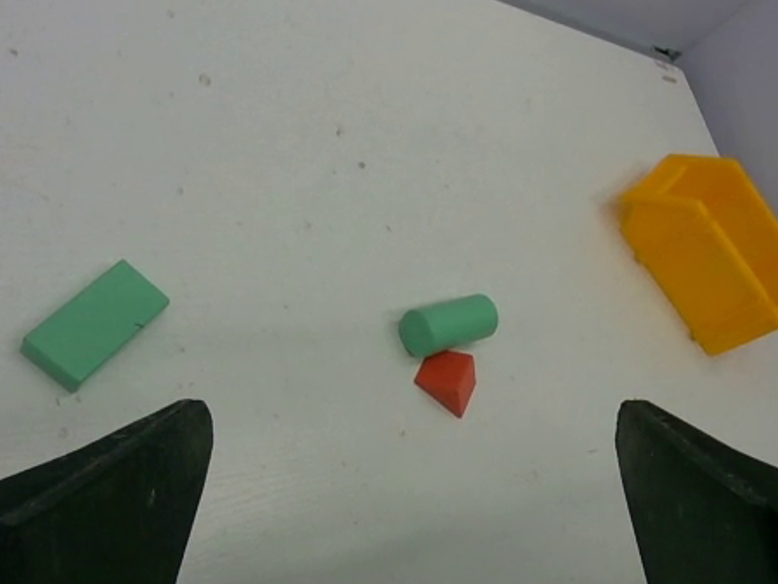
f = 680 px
If you flipped this picture across its horizontal axis, on which side of the mint green cylinder at [430, 330] would the mint green block at [118, 304] be: right or left?
left
Which way should the mint green block at [118, 304] be pushed to move it toward the nearest side edge of the photo, right or left?
left
